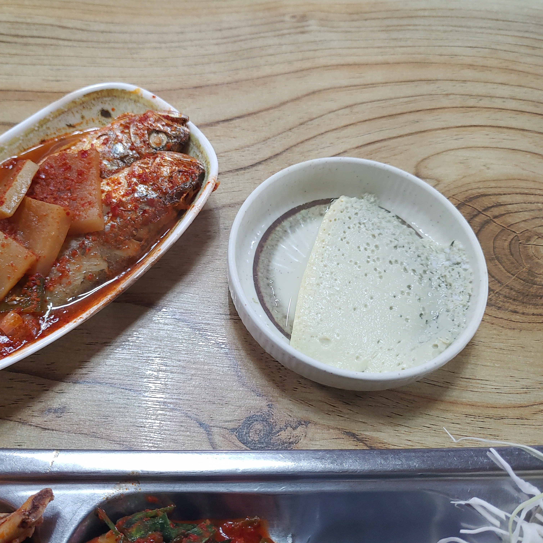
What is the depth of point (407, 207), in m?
0.25
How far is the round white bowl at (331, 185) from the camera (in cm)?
26.5
